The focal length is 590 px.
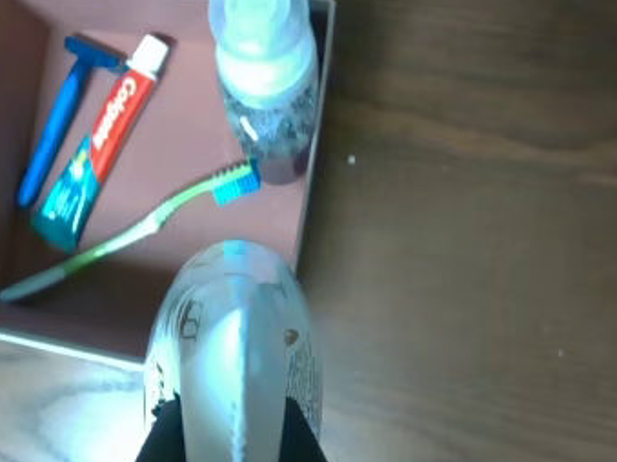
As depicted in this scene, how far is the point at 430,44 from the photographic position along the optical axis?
0.372 metres

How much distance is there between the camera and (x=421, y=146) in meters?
0.371

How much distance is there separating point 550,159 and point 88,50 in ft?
0.957

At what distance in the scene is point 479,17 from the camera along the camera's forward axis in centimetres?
37.2

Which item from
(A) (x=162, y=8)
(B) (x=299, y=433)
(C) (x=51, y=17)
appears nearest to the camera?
(B) (x=299, y=433)

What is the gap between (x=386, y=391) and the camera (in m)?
0.370

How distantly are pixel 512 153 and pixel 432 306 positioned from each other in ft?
0.338

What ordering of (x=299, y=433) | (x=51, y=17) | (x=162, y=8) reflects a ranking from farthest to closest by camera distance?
1. (x=51, y=17)
2. (x=162, y=8)
3. (x=299, y=433)

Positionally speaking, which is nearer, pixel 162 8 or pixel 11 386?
pixel 162 8

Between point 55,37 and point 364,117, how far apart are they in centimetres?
20.9

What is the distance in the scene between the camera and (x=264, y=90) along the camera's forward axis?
0.778 ft

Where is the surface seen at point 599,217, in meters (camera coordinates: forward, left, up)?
(0.369, -0.168, 0.008)

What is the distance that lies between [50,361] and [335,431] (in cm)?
19.1

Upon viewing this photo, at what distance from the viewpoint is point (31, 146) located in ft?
1.217

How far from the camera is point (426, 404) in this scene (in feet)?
1.213

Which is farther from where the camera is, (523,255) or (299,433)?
(523,255)

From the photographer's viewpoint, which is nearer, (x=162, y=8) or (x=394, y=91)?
(x=162, y=8)

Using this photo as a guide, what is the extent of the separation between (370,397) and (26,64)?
0.297 meters

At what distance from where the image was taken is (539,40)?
1.217 ft

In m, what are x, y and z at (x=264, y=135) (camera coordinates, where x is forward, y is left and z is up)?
(0.268, 0.021, 0.043)

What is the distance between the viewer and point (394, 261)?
37.1 centimetres

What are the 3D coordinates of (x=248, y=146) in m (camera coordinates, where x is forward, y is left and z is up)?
(0.293, 0.031, 0.042)

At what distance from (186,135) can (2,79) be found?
4.47 inches
